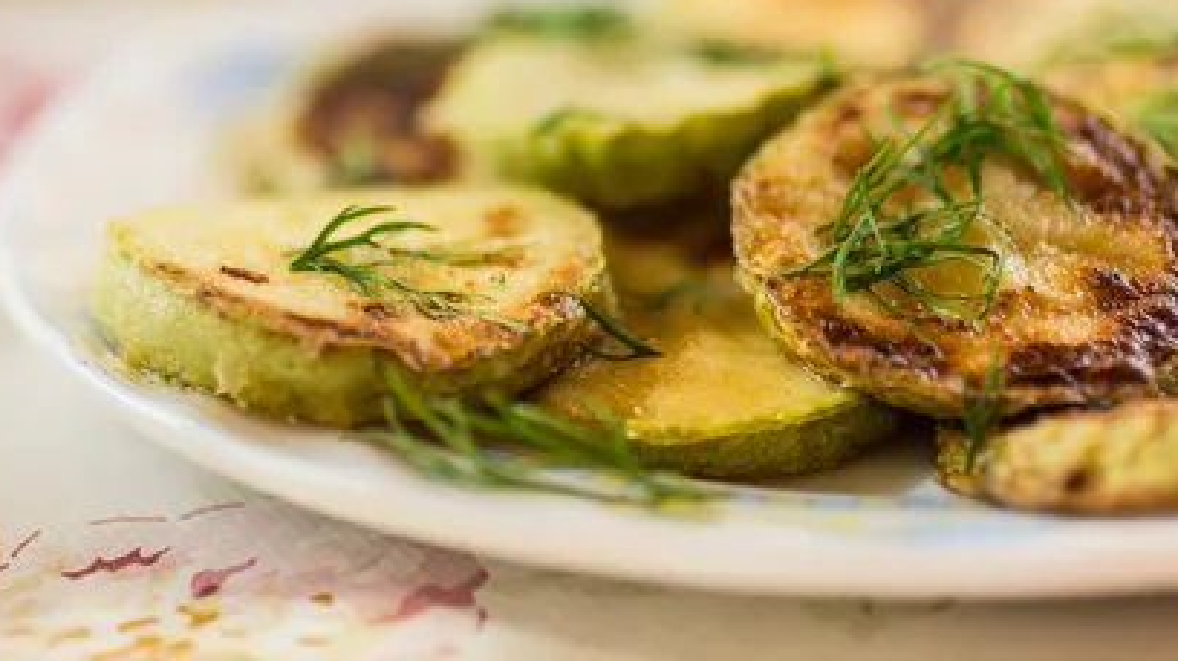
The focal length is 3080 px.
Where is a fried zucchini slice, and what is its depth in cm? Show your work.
Pixel: (356, 313)
Opposite edges: (96, 307), (604, 284)
Apparent size = √((604 - 96)² + (307 - 284)²) = 509 px
Actual size ≈ 4.9 cm
Distance = focal length × actual size / apparent size = 3080 × 4.9 / 509 = 29.7 cm
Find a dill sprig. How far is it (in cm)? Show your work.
Pixel: (521, 448)
Opposite edges: (359, 434), (711, 492)
Apparent size = √((711 - 359)² + (492 - 434)²) = 357 px
Actual size ≈ 3.3 cm
Distance = focal length × actual size / apparent size = 3080 × 3.3 / 357 = 28.5 cm
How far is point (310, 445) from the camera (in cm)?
28.6
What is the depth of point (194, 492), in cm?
31.2
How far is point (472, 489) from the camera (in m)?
0.278
